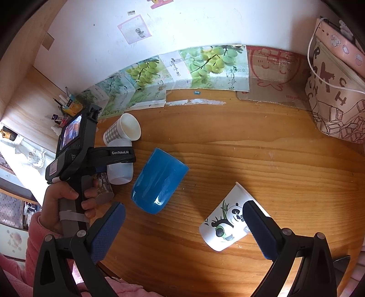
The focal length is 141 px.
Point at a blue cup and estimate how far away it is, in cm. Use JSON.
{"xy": [157, 180], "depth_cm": 21.6}
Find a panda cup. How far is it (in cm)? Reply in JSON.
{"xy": [230, 224], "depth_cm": 15.3}
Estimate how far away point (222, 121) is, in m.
0.273
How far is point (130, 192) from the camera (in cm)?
29.1
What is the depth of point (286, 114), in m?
0.228
